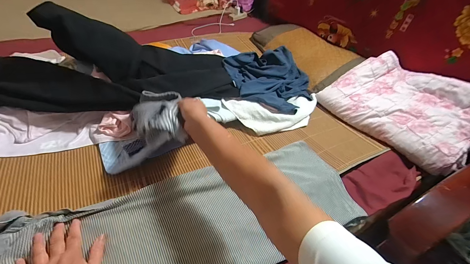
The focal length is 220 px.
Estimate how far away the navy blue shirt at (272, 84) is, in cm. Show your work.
Endpoints: (229, 76), (308, 77)
True size ≈ 31.0 cm
Apparent size = √((308 - 229)² + (77 - 76)²) = 79 px
Depth = focal length × true size / apparent size = 220 × 31.0 / 79 = 86.3 cm
